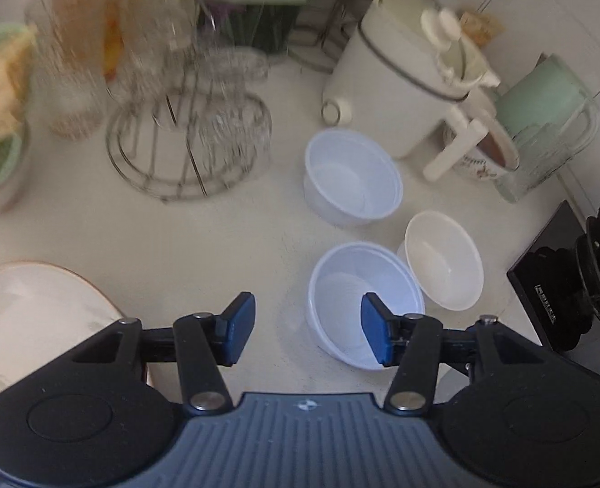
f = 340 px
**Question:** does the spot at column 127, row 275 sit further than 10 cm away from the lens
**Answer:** Yes.

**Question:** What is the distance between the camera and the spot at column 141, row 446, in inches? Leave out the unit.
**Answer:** 1.8

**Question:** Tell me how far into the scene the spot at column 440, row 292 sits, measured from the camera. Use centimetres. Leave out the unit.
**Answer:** 37.4

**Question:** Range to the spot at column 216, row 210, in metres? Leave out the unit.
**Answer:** 0.326

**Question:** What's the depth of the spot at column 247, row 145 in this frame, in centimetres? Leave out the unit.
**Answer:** 28.1

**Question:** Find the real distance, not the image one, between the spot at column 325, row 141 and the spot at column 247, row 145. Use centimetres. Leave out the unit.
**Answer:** 11.7

